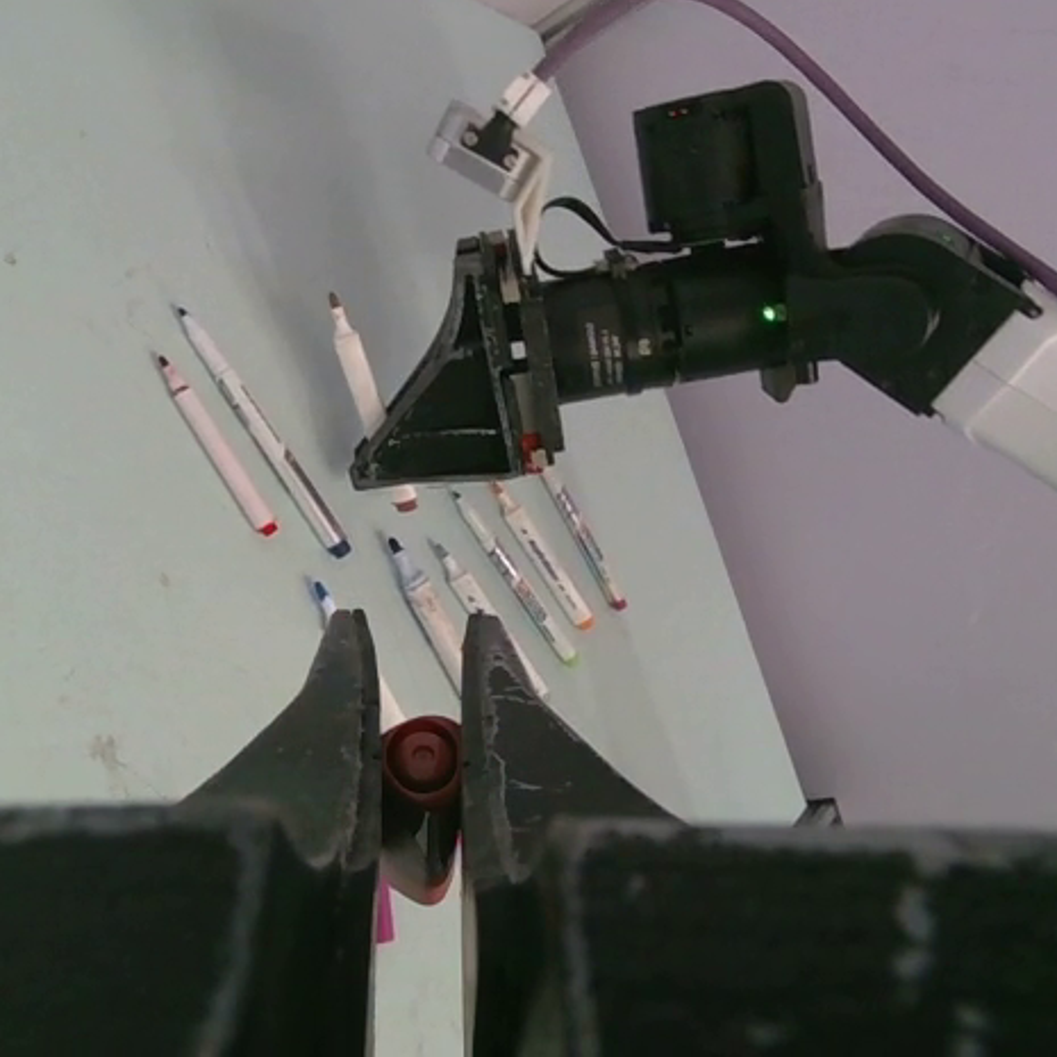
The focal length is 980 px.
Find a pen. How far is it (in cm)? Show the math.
Location: (326, 528)
Edge pixels: (179, 308), (344, 556)
Apparent size = sqrt((344 - 179)^2 + (556 - 308)^2) = 298 px
True size: about 13.3 cm
Depth = focal length * true size / apparent size = 980 * 13.3 / 298 = 43.7 cm
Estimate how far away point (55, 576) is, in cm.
34.7
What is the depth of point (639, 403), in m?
0.788
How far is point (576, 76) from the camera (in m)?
0.878
